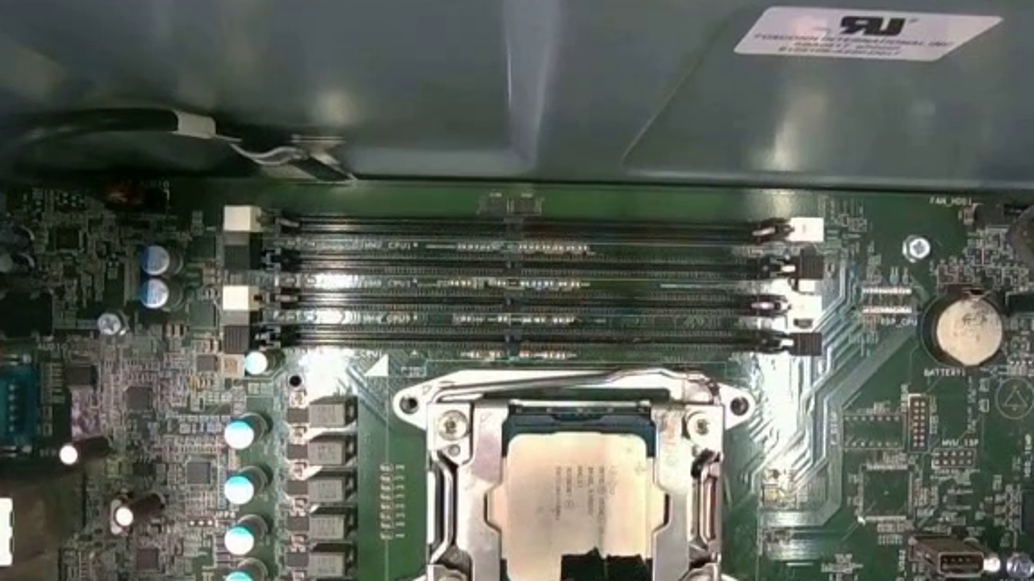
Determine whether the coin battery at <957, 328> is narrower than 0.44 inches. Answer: no
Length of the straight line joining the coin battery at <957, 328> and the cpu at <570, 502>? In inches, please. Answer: ~4.8 inches
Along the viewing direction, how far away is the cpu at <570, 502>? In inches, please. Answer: ~7.8 inches
